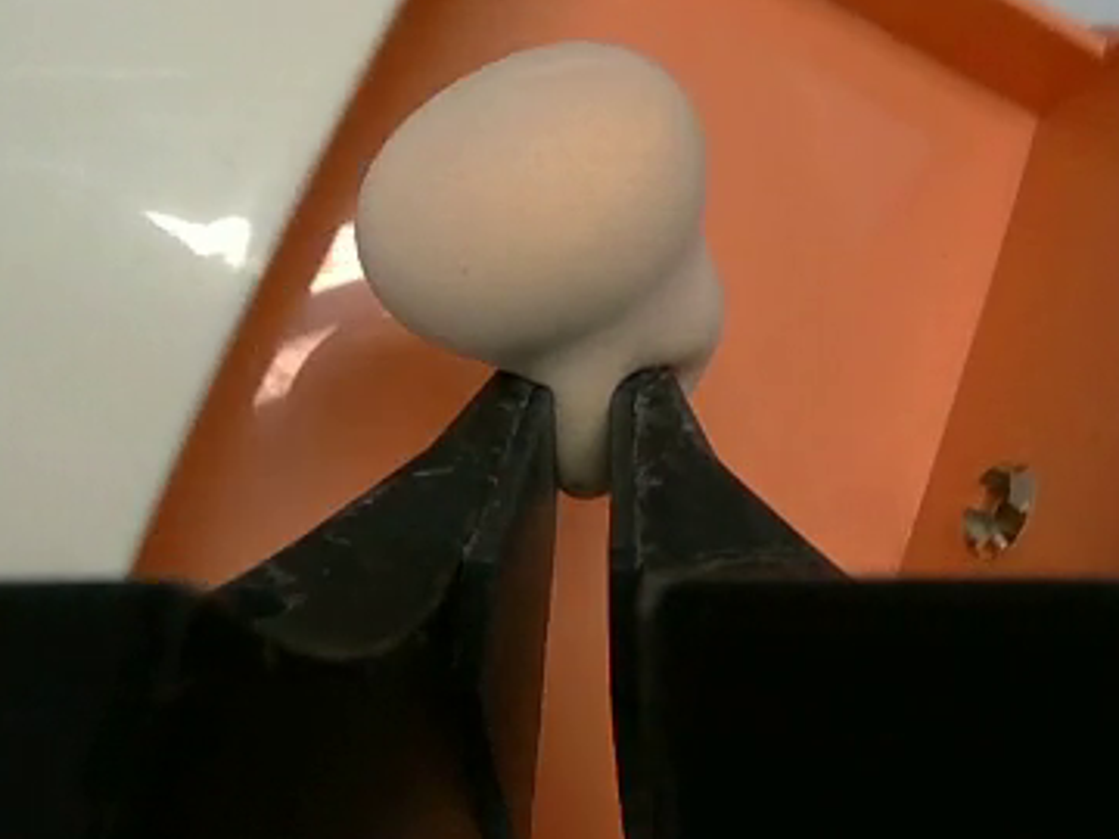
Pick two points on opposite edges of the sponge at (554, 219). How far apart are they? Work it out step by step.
Real size ≈ 4.4 cm
Edges: (435, 98), (701, 368)
Apparent size = √((701 - 435)² + (368 - 98)²) = 379 px
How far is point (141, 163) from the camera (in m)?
0.131
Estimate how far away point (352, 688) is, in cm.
5.2
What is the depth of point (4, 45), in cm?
13.1
